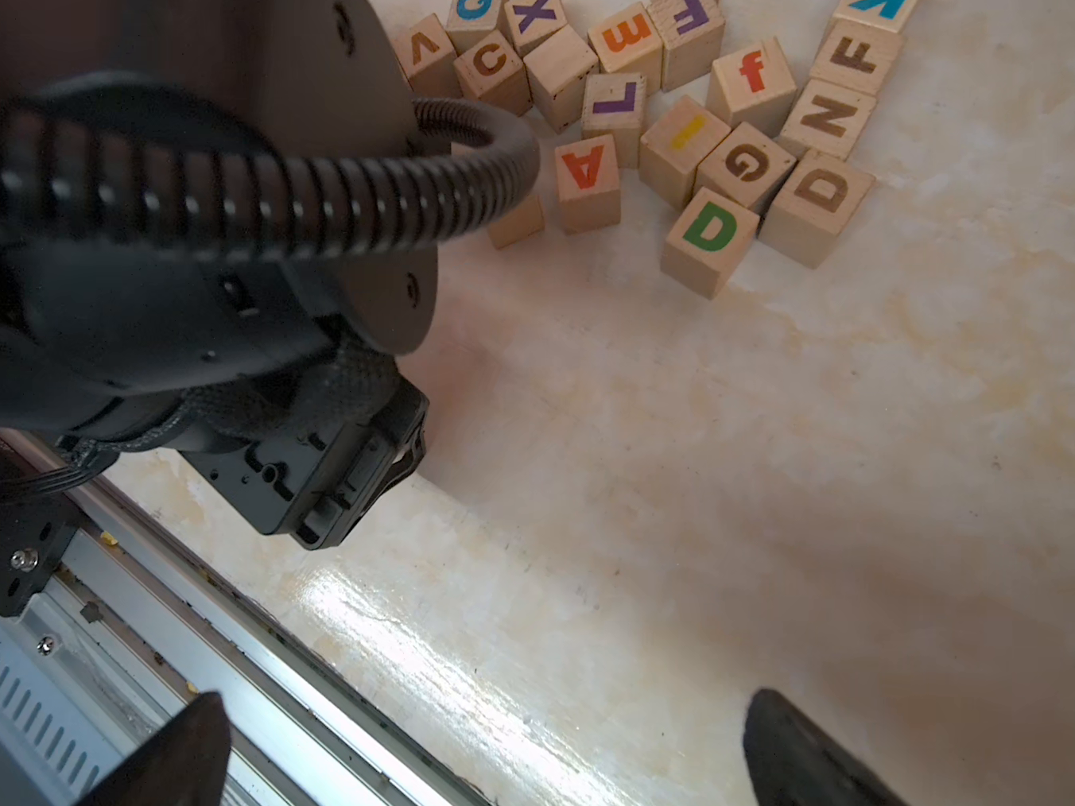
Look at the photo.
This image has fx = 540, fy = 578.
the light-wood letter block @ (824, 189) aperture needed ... 3.0cm
